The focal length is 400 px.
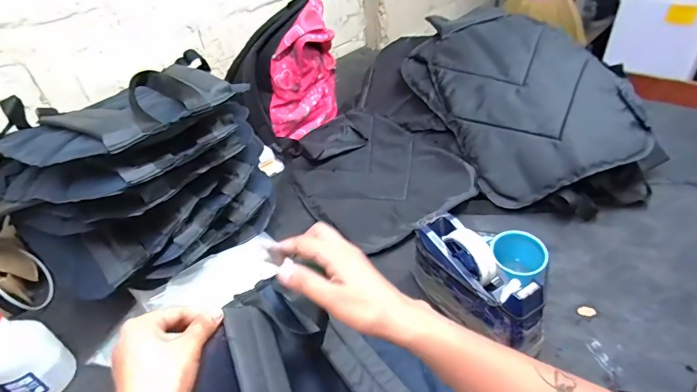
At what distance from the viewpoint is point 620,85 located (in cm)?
74.8

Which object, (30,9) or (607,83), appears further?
(30,9)

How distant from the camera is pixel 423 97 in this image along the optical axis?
88.4 centimetres

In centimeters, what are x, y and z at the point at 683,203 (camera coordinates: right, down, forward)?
(62.1, 1.3, 72.8)

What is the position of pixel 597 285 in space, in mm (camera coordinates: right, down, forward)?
(378, 136, 596)

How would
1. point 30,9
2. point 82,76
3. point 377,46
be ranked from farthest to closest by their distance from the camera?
1. point 377,46
2. point 82,76
3. point 30,9

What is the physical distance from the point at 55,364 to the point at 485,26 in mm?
971

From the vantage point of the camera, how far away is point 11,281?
2.123ft

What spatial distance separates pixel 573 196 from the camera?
691 millimetres

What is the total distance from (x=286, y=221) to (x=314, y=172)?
169mm

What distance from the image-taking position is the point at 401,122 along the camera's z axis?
3.077 feet

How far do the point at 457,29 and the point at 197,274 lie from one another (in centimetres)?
73.3

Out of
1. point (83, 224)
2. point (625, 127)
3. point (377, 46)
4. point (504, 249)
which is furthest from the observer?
point (377, 46)

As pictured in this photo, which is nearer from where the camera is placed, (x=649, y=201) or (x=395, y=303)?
(x=395, y=303)

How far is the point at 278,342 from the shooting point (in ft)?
1.317

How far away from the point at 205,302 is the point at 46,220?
0.774 ft

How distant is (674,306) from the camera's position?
54.5cm

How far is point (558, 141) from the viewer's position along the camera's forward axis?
70.0cm

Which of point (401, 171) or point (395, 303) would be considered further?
point (401, 171)

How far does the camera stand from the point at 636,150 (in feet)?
2.237

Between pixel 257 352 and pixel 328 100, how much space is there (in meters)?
0.780

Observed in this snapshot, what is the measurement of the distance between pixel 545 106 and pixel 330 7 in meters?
0.952

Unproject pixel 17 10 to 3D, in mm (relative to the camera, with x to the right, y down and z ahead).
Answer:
(-696, -391, 858)
